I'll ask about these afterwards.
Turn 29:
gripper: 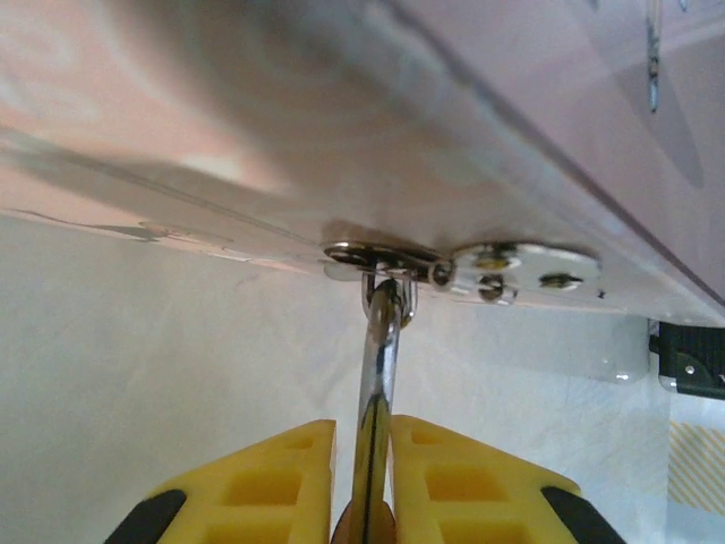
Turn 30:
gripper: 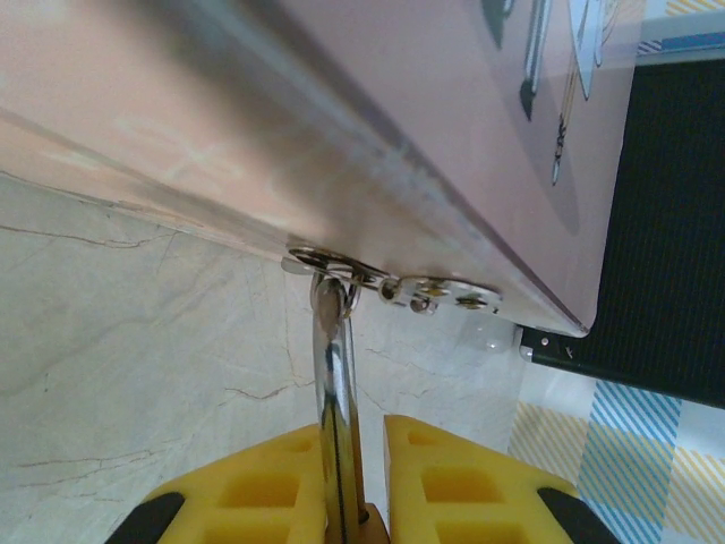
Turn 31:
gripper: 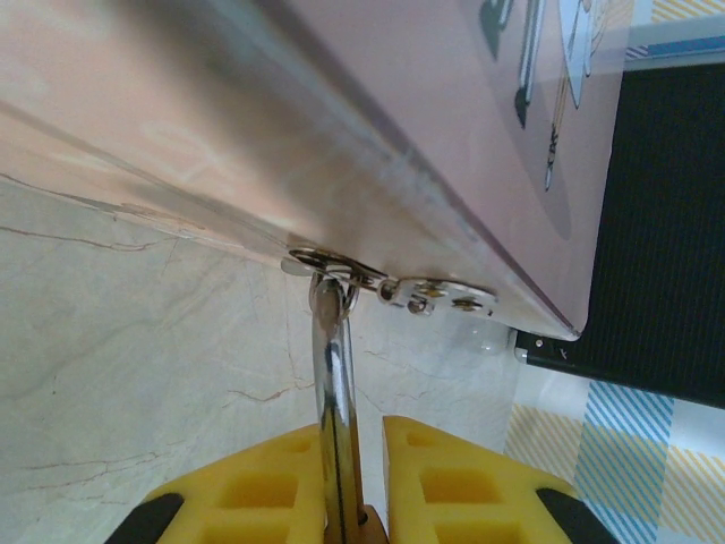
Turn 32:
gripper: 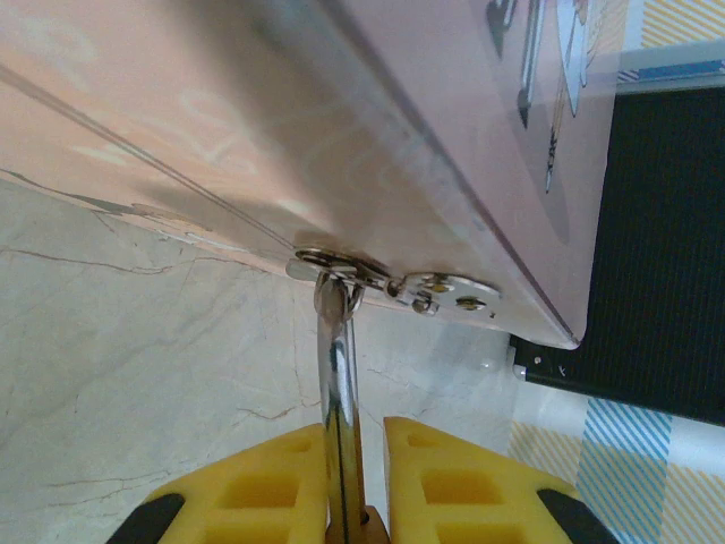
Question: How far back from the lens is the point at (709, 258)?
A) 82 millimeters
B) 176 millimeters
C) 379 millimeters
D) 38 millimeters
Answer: C

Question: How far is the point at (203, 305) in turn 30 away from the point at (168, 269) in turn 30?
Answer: 16 millimeters.

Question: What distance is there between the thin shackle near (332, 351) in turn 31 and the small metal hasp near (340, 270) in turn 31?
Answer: 13 millimeters.

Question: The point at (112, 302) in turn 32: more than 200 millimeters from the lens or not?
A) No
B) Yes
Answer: A

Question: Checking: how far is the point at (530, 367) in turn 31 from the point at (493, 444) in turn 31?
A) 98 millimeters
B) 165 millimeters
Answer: B

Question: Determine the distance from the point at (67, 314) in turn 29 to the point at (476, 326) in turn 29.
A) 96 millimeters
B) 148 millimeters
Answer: B

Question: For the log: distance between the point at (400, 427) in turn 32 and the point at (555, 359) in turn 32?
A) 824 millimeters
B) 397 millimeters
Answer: B

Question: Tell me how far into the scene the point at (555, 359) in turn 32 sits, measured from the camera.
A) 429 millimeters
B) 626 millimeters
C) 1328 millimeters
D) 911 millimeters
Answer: A

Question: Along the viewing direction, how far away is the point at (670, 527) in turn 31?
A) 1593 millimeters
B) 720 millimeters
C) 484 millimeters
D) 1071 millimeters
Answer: C

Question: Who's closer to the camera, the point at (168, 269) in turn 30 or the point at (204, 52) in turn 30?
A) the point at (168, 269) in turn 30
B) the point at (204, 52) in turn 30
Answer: B

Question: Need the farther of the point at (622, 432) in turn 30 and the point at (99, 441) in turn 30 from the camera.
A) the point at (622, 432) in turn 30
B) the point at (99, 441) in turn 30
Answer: A

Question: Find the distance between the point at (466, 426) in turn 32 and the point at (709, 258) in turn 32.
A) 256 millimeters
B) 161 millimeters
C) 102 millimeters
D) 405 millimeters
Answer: A

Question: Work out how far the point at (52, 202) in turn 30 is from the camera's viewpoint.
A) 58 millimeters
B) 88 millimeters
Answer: B

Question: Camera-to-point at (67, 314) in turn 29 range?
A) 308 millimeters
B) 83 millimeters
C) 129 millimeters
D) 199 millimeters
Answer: B

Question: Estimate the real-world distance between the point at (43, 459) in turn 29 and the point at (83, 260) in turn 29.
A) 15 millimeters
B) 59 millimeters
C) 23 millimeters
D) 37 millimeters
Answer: D

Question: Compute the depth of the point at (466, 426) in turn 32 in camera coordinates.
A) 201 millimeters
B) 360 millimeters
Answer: B

